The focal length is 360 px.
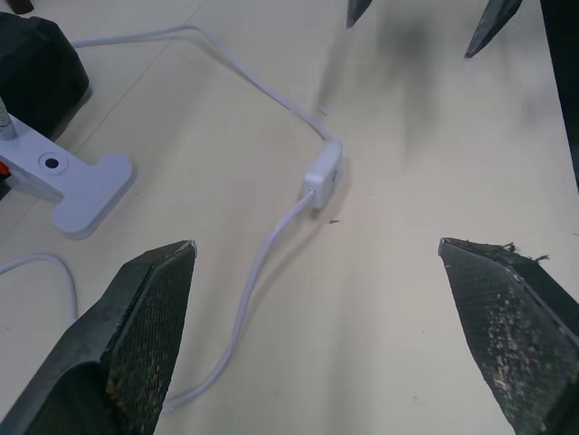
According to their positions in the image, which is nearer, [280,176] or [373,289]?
[373,289]

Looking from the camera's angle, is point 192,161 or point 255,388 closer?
point 255,388

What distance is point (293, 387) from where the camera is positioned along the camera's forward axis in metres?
0.195

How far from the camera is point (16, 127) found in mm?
261

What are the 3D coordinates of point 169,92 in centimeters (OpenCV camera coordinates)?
(-11.4, -12.0, 33.9)

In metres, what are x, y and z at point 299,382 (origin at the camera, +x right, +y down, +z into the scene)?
(0.006, 0.091, 0.196)

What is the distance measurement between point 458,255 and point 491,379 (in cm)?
3.0

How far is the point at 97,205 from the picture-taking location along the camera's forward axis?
0.263 m

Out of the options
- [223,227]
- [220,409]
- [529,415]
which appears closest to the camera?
[529,415]

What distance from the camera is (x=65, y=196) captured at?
25.8cm

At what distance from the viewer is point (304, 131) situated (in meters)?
0.301

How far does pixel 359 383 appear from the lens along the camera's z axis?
0.194m

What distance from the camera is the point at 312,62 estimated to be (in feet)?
1.154

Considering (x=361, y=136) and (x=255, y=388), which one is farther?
(x=361, y=136)

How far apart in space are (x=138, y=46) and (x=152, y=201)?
0.215m

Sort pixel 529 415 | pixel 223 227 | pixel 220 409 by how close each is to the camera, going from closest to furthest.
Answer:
pixel 529 415 → pixel 220 409 → pixel 223 227

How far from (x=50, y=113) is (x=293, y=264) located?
248 mm

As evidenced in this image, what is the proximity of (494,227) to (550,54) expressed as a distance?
213mm

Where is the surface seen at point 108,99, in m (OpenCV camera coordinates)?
(-0.174, -0.115, 0.339)

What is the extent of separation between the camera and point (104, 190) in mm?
268

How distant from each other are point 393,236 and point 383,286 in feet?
0.123

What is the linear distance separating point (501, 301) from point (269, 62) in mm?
335

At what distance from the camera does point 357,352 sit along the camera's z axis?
0.203 m
